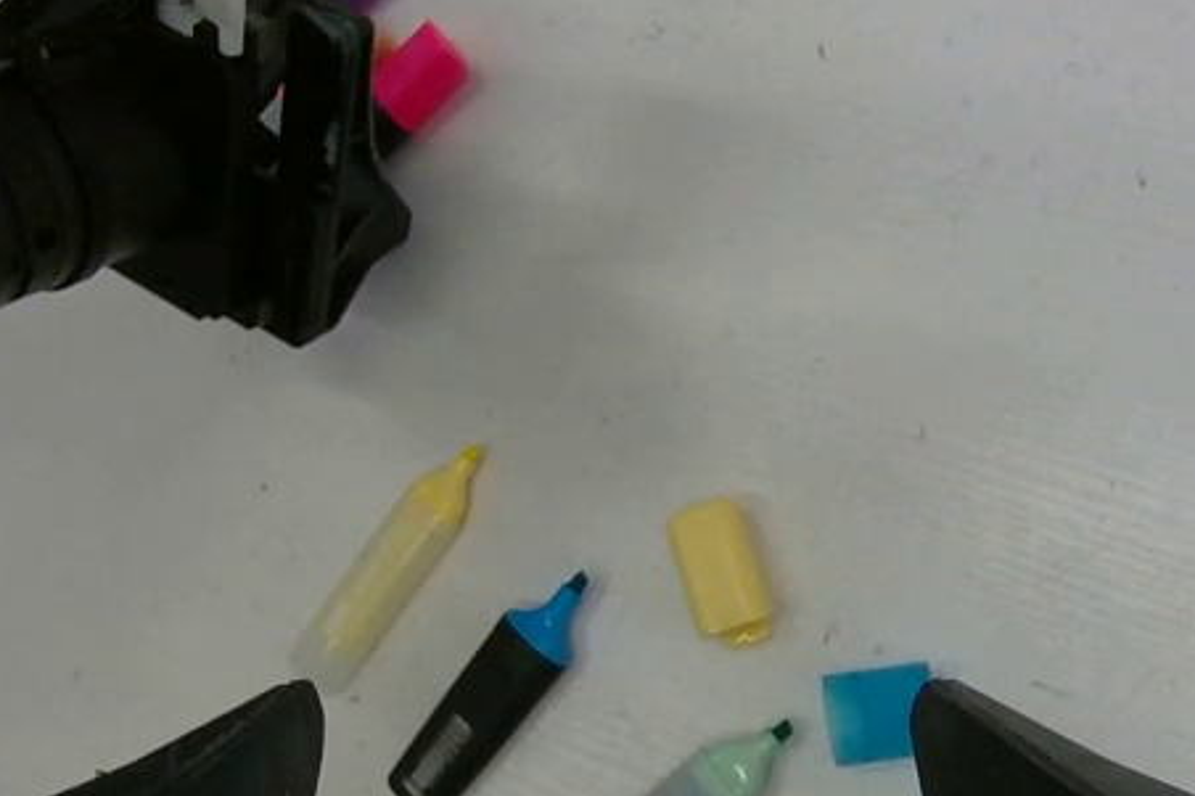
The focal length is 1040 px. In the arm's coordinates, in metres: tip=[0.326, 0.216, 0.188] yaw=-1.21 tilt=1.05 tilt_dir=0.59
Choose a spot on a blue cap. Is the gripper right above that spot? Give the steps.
Blue cap: pixel (871, 702)
Where the gripper would land: (833, 668)
Offset right in the image ≈ 0.012 m
Offset up in the image ≈ -0.010 m
Image right, in the arm's axes = (cos(yaw), sin(yaw)) = (cos(-1.21), sin(-1.21)) = (0.353, -0.936)
Image up, in the arm's axes = (-sin(yaw), cos(yaw)) = (0.936, 0.353)
Move = offset right × image right + offset up × image up = 0.012 × (0.353, -0.936) + (-0.010) × (0.936, 0.353) = (-0.005, -0.015) m
New position = tip + move = (0.326, 0.216) + (-0.005, -0.015) = (0.321, 0.201) m
Length of the move = √((-0.005)² + (-0.015)²) = 0.016 m
Lined up (within 0.02 m)? 0.016 < 0.02, so yes
